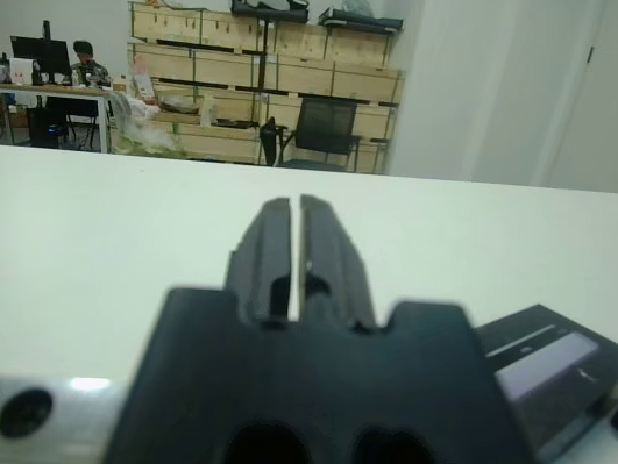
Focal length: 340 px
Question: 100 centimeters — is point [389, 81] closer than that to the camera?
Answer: no

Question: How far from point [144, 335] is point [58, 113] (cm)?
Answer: About 361.9 centimeters, straight-line.

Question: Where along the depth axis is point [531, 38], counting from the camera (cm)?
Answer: Somewhere near 239.3 centimeters.

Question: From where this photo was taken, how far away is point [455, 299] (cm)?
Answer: It's 25.4 centimeters away.

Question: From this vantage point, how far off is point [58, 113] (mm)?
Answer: Approximately 2904 millimeters.

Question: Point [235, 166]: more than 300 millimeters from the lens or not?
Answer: yes

